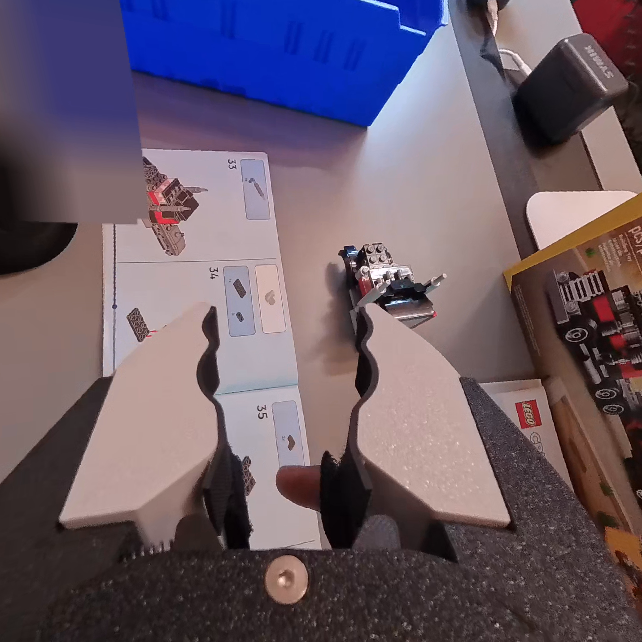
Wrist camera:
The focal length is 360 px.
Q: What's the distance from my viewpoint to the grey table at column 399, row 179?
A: Approximately 33.7 cm
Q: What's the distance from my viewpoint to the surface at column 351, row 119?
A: Approximately 33.4 cm
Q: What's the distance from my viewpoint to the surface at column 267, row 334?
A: Approximately 25.8 cm
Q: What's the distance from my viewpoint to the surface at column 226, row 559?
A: Approximately 5.0 cm
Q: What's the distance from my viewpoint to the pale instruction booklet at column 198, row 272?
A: Approximately 25.9 cm
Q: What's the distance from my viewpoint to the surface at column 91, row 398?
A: Approximately 8.0 cm
